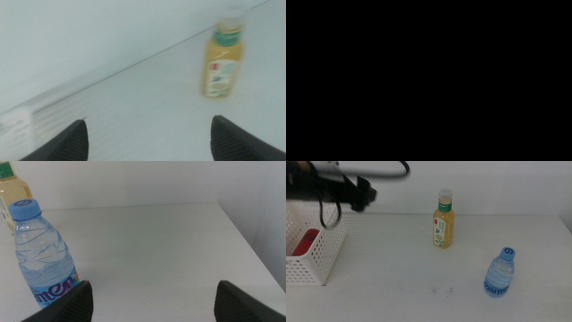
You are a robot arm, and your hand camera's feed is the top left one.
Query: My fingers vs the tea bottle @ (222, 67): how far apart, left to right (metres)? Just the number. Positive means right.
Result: +0.134
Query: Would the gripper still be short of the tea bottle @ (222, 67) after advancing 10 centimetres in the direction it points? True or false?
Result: true
